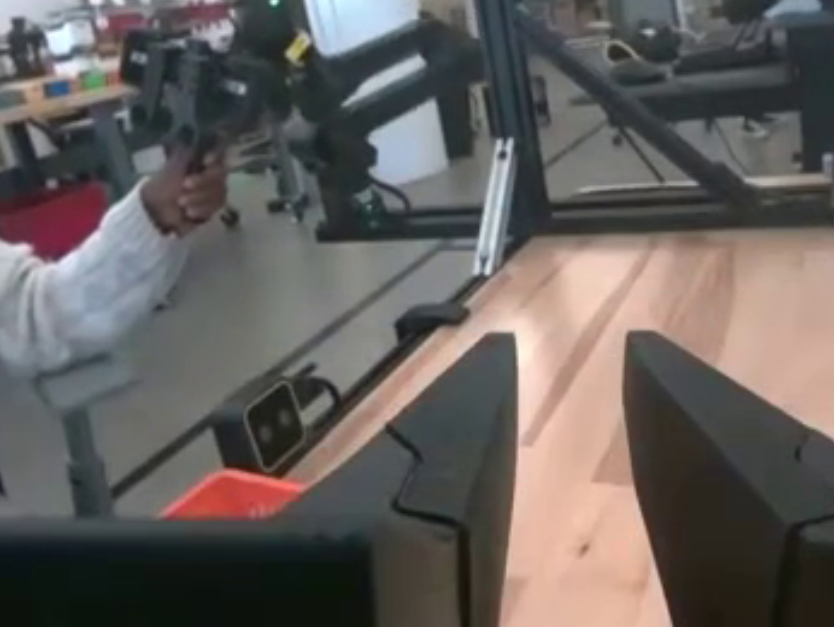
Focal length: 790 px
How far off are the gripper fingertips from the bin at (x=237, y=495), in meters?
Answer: 0.304 m
